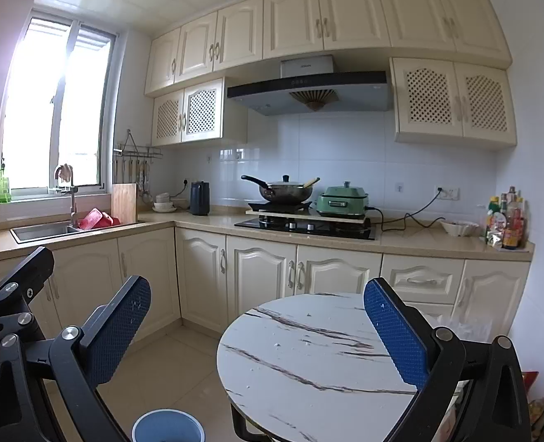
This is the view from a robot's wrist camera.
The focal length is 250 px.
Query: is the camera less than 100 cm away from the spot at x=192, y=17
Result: no
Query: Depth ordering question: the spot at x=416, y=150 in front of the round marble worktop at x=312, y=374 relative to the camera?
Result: no
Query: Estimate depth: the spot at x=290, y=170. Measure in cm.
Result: 174.0 cm
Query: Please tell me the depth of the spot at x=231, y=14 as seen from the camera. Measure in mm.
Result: 1290 mm
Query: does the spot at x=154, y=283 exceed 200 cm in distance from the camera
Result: no
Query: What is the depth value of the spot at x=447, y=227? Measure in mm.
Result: 1222 mm
